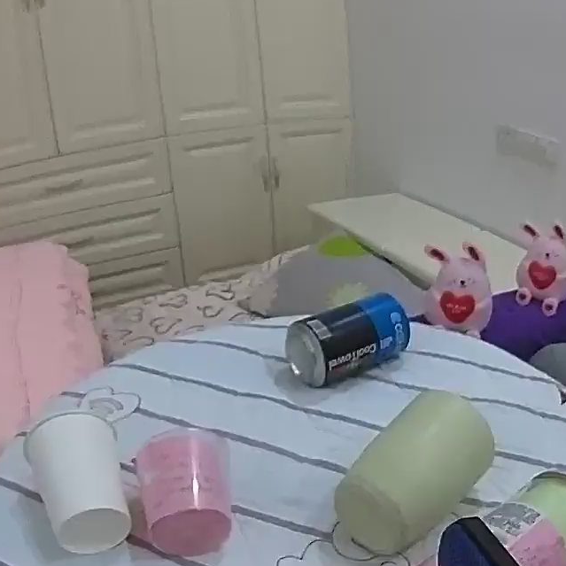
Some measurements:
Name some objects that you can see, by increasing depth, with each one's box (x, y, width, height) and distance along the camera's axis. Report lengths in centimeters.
- light green cup: [334, 390, 161, 164]; 32.5 cm
- pink plastic cup: [135, 429, 97, 126]; 34.9 cm
- white paper cup: [25, 411, 106, 143]; 36.2 cm
- black blue can: [285, 293, 126, 94]; 47.1 cm
- pink rabbit toy: [425, 243, 67, 93]; 77.5 cm

